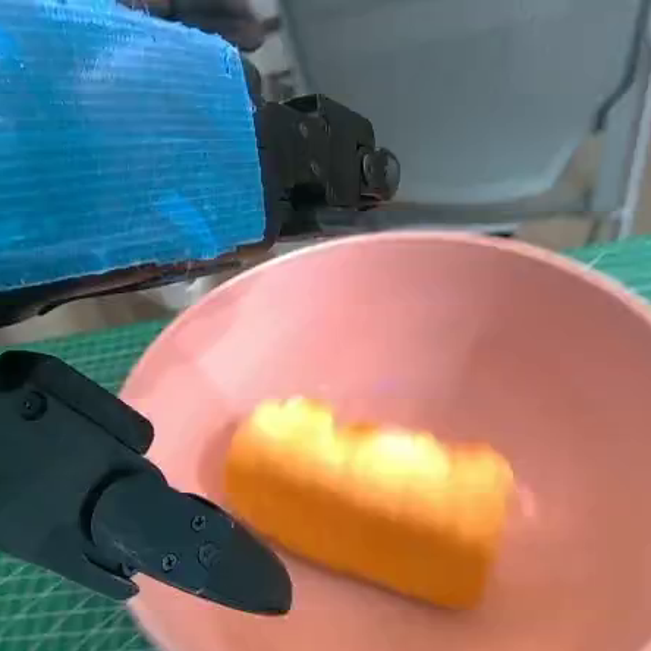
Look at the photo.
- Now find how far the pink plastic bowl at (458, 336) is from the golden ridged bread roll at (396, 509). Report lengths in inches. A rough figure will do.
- About 4 inches.
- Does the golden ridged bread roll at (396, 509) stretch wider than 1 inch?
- Yes.
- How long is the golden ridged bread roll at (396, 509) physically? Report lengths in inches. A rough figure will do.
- About 4 inches.
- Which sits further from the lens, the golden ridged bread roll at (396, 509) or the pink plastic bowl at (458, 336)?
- The pink plastic bowl.
